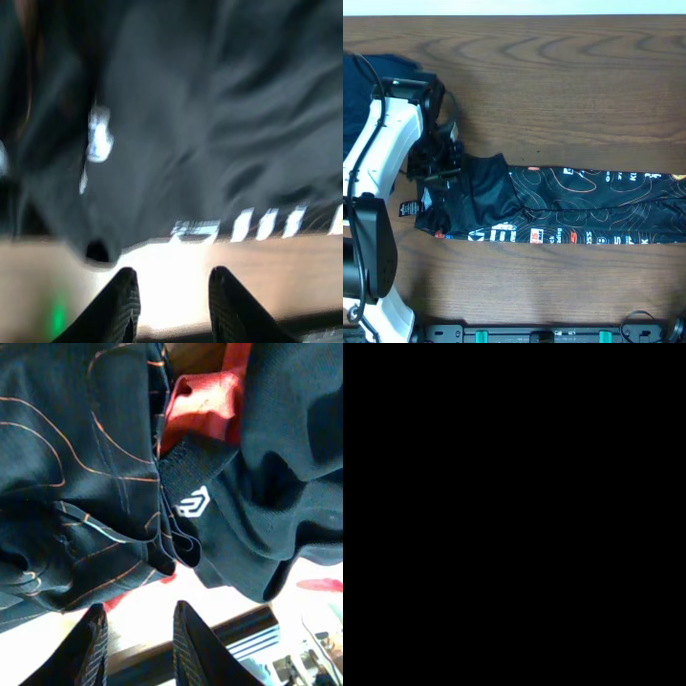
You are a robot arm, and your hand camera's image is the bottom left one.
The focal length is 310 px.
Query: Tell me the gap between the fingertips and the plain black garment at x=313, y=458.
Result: roughly 9.8 centimetres
